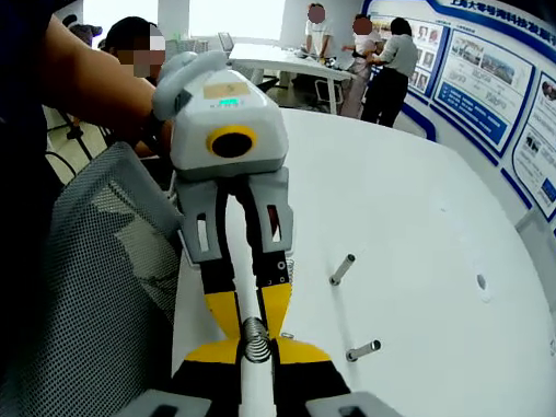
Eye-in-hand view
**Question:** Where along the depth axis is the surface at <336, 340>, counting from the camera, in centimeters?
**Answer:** 24.3

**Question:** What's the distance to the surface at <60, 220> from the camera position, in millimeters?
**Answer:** 152

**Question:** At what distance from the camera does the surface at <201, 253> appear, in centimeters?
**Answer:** 14.6

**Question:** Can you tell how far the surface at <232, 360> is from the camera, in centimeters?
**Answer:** 7.6

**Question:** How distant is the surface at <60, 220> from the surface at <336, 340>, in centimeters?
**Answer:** 33.8

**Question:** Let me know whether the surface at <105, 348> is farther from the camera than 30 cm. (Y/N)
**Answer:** N

